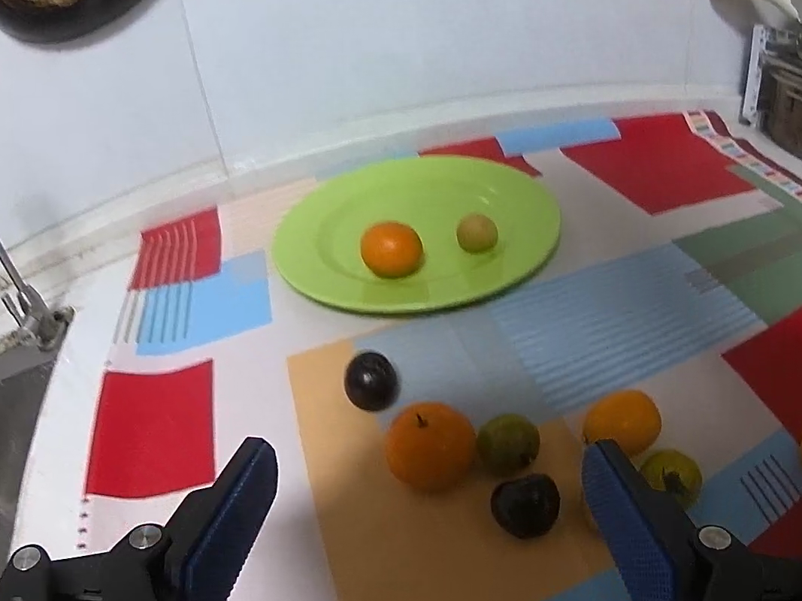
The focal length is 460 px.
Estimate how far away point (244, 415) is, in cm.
24.0
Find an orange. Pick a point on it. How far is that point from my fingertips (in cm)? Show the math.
Where the fingertips would meet: at (428, 441), depth ≈ 13.1 cm
Orange: at (428, 440), depth ≈ 18.3 cm
Forward = object depth - fingertip depth = 18.3 - 13.1 = 5.2 cm
Right of the fingertips ≈ 0.0 cm
Down from the fingertips ≈ 1.3 cm
Total distance = sqrt(forward^2 + right^2 + down^2) = sqrt(5.2^2 + 0.0^2 + 1.3^2) = 5.4 cm
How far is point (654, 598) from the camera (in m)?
0.065
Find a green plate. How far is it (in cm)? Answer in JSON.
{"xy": [424, 192], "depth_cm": 39.3}
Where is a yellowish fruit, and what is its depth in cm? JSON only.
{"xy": [624, 416], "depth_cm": 18.6}
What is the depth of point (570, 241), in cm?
33.3
